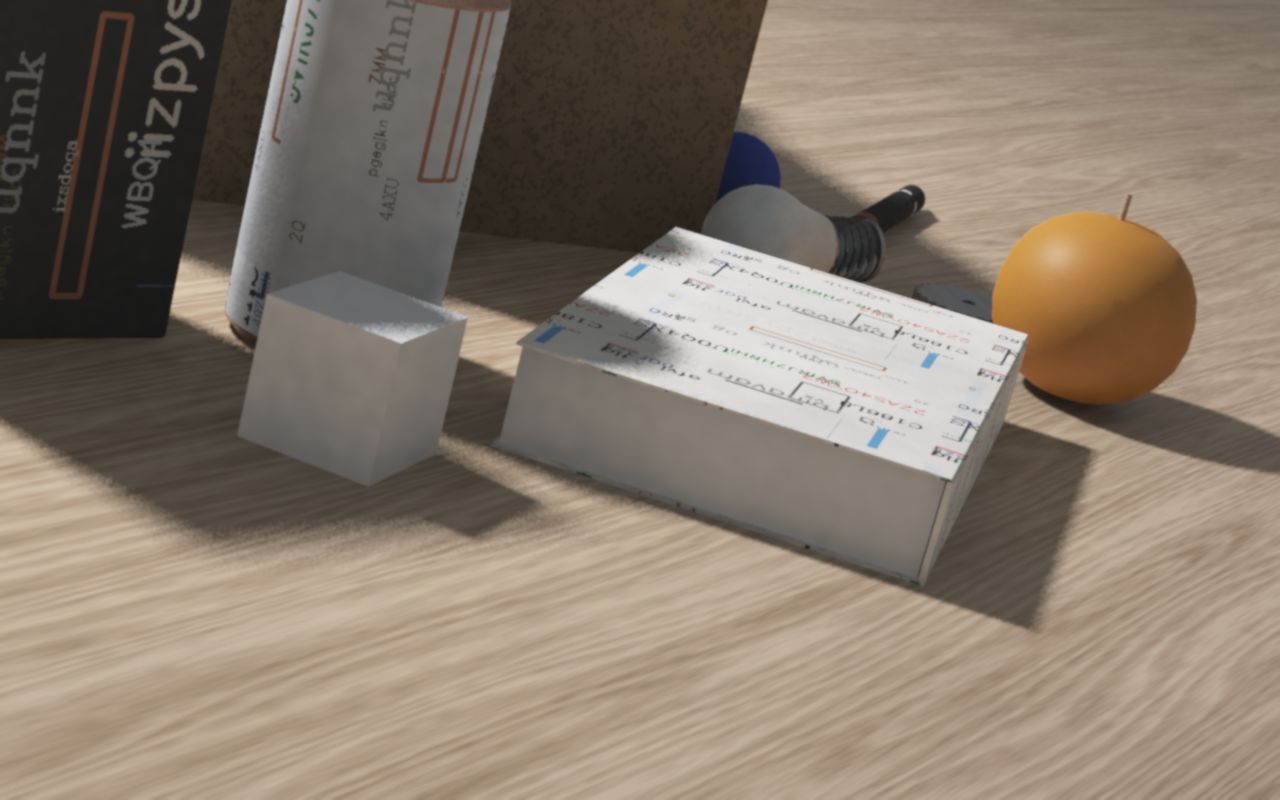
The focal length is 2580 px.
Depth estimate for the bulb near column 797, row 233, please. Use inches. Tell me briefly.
Depth: 38.1 in.
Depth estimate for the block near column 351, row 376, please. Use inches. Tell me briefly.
Depth: 27.5 in.
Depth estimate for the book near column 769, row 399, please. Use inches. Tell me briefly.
Depth: 29.8 in.
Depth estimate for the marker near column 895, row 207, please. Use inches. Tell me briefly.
Depth: 45.7 in.
